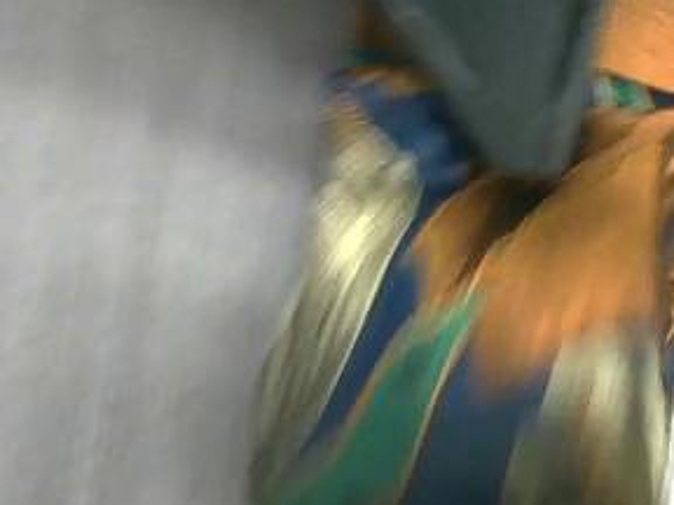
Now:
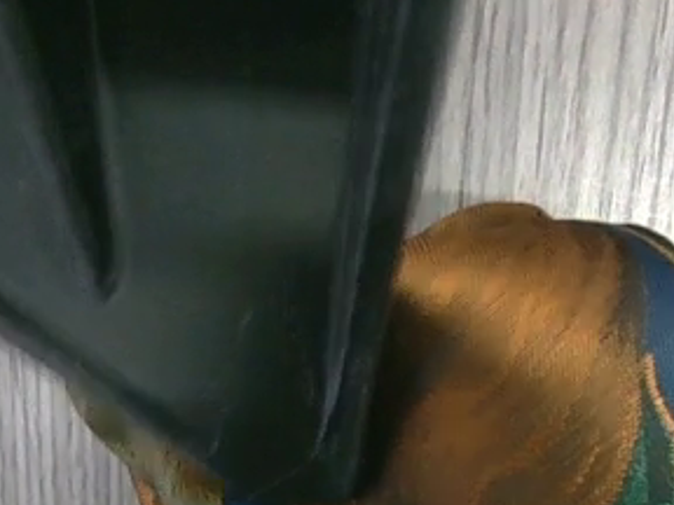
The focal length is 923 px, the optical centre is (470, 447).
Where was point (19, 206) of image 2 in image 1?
out of view
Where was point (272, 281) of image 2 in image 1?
moved
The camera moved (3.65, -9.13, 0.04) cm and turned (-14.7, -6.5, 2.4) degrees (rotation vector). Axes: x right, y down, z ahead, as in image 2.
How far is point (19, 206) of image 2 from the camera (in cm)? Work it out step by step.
Match in image 1: out of view, so can't triangulate
Depth ≈ 6.6 cm
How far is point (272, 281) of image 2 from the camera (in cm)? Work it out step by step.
Match in image 1: it moved, so can't triangulate
Depth ≈ 7.3 cm
